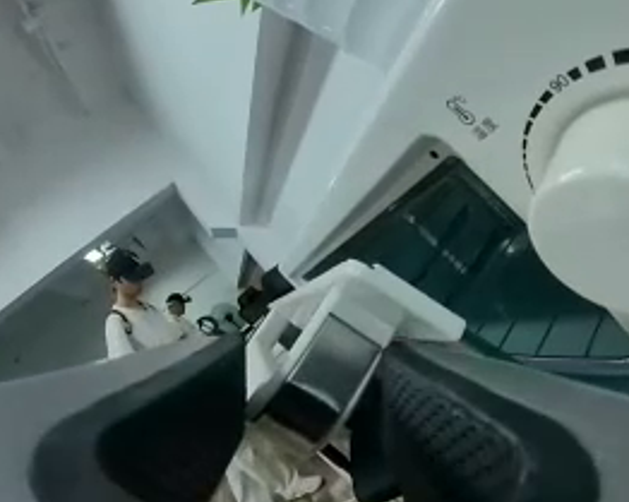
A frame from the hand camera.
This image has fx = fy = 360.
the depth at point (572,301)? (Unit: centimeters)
Point (572,301) sits about 25.9 centimeters away.
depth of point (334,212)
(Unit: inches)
It's 6.7 inches away.
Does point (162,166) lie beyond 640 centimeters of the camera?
No.
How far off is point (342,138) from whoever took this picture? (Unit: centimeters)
Approximately 121.5 centimeters.
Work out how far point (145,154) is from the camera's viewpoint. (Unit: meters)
Point (145,154) sits about 2.806 meters away.
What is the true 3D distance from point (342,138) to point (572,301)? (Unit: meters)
Around 1.058 meters.
